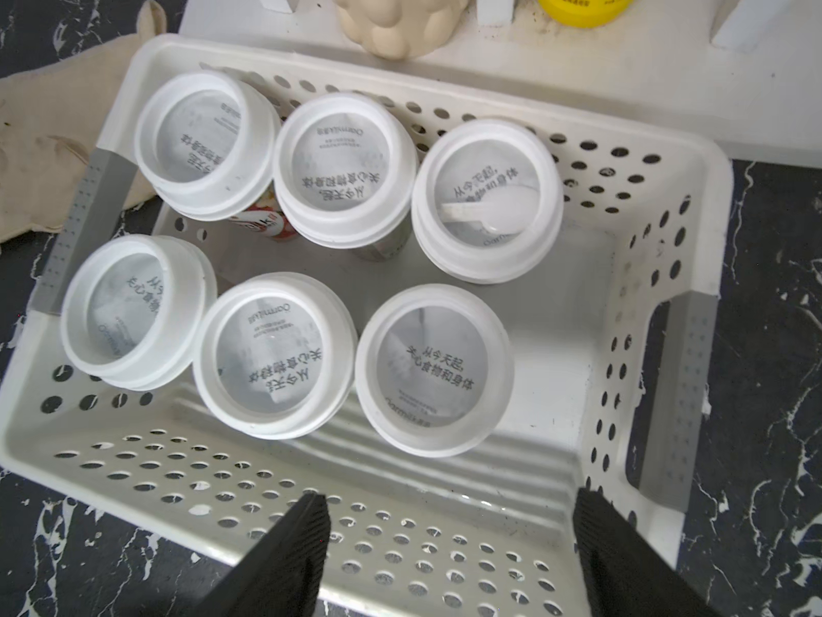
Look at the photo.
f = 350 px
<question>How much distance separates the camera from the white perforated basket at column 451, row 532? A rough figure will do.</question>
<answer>about 19 centimetres</answer>
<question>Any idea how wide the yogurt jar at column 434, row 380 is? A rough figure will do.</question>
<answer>about 7 centimetres</answer>
